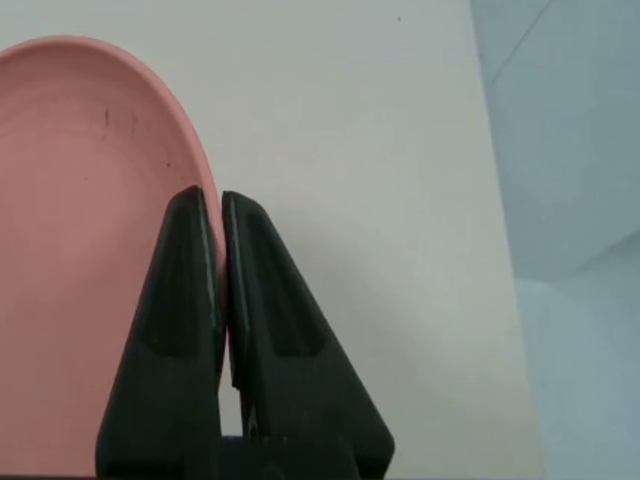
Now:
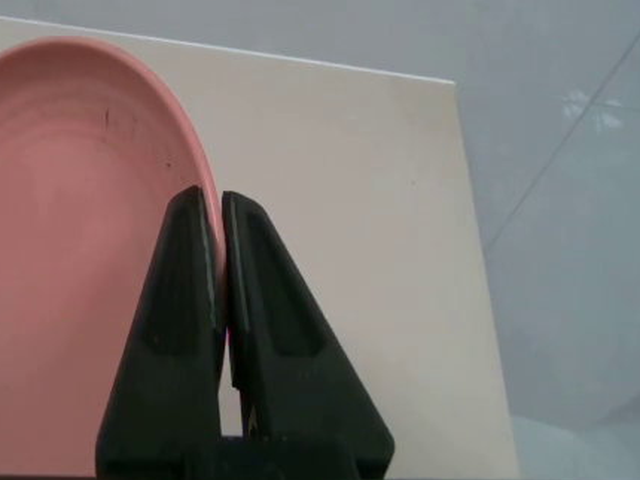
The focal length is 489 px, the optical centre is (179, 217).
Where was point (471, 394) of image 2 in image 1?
[458, 284]
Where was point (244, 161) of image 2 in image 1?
[177, 16]
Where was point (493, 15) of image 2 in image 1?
out of view
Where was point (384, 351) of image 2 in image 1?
[355, 241]
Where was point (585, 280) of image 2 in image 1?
[575, 132]
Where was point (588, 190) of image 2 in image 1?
[594, 23]
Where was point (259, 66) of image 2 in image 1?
out of view
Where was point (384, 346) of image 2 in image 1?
[355, 236]
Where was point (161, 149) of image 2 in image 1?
moved
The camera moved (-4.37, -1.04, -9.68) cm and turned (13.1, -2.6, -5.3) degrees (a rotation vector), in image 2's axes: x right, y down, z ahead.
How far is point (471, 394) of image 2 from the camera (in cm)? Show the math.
Same point in image 1: (458, 284)
Lens distortion: small
Corrected for the turn = (458, 284) rotated by (-13.1, 2.6, 5.3) degrees = (495, 437)
Disparity in y = 437 - 394 = 43 px
Pixels from centre = 437 - 217 = 220 px
Depth = (focal length * move down - pixels from centre * move ahead) / disparity = (489 * (-1.04) - 220 * (-9.68)) / 43 = (-508.56 - (-2129.6)) / 43 = 1621.04 / 43 = 37.7 cm
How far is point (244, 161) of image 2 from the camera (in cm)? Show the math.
Same point in image 1: (177, 16)
Lens distortion: small
Corrected for the turn = (177, 16) rotated by (-13.1, 2.6, 5.3) degrees = (211, 139)
Disparity in x = 211 - 244 = -33 px
Pixels from centre = 211 - 179 = 32 px
Depth = (focal length * move right - pixels from centre * move ahead) / disparity = (489 * (-4.37) - 32 * (-9.68)) / (-33) = (-2136.93 - (-309.76)) / (-33) = -1827.17 / (-33) = 55.4 cm
